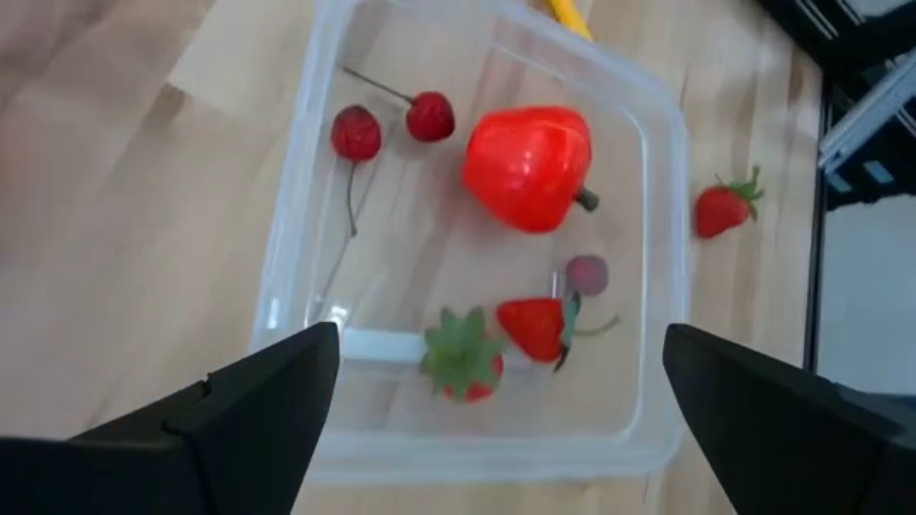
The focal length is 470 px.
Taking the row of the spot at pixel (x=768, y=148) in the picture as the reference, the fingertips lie below it.
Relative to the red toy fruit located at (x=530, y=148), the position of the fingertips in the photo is lower.
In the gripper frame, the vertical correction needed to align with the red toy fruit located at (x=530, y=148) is 3.4 centimetres up.
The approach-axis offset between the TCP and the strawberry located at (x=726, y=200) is 20.0 centimetres.
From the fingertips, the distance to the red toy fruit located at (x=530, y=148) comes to 11.2 centimetres.
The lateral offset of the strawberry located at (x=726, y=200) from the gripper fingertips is 16.1 centimetres right.
